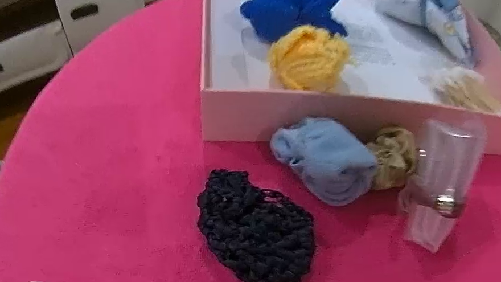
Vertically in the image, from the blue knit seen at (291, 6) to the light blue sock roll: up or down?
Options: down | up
down
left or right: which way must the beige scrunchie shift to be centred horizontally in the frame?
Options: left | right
left
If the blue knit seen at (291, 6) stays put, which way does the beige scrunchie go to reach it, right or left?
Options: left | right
left
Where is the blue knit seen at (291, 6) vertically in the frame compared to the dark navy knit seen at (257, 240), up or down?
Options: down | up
up
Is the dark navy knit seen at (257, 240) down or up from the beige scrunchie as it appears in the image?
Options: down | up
down
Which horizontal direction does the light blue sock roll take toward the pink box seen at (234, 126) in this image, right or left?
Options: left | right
left
